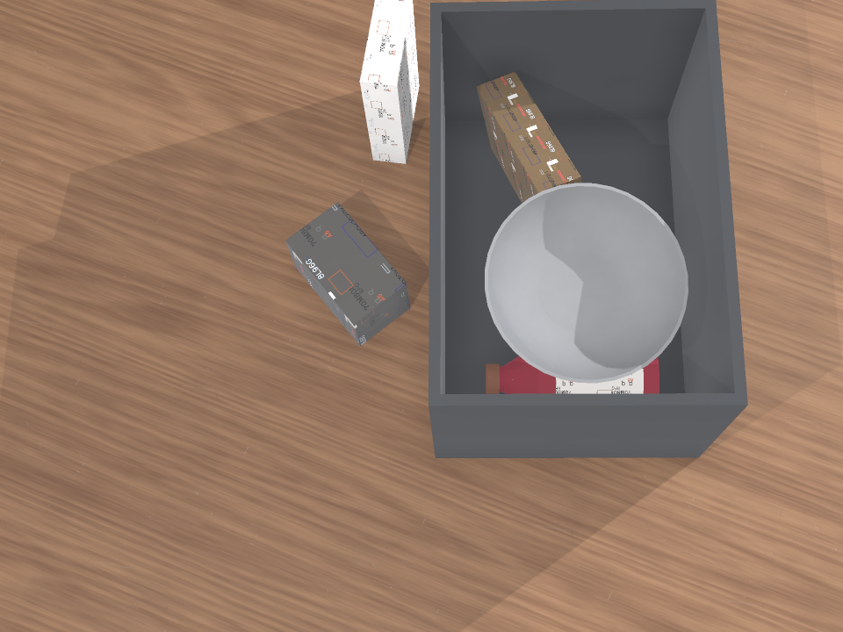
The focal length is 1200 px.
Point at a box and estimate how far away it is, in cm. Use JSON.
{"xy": [349, 273], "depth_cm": 117.8}
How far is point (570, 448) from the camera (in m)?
1.147
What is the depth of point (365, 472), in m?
1.195
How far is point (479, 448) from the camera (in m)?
1.149
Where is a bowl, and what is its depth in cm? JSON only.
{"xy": [586, 283], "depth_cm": 108.6}
